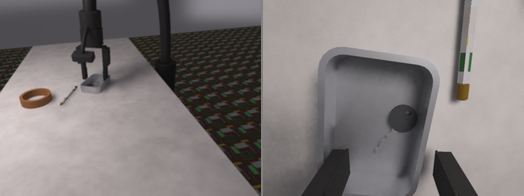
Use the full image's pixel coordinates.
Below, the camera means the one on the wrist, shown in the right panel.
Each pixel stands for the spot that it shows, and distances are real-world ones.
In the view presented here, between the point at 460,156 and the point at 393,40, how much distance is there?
0.12 metres

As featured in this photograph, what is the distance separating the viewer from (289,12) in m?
0.10

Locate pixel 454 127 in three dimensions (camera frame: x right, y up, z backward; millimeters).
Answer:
(54, -26, -127)

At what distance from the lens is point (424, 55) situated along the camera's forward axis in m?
0.11

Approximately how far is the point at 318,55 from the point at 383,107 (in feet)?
0.20

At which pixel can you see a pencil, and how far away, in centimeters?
(466, 49), 10.2 centimeters

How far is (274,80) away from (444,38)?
132mm

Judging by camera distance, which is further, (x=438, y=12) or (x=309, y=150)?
(x=309, y=150)

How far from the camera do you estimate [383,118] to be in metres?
0.12

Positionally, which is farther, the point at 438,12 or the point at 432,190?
the point at 432,190

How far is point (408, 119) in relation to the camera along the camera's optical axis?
117mm

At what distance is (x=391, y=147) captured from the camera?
12.6 cm

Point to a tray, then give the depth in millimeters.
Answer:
(366, 113), 117 millimeters

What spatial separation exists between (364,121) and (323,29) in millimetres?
74

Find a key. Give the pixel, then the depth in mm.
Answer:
(398, 124), 117 mm

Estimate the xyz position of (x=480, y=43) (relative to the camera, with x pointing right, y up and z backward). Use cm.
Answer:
(6.6, 4.1, -11.0)

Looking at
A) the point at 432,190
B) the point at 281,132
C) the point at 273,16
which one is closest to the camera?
the point at 273,16

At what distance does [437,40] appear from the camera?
10.8 cm

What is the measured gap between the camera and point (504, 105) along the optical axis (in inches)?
4.87

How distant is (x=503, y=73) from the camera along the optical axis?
116 mm
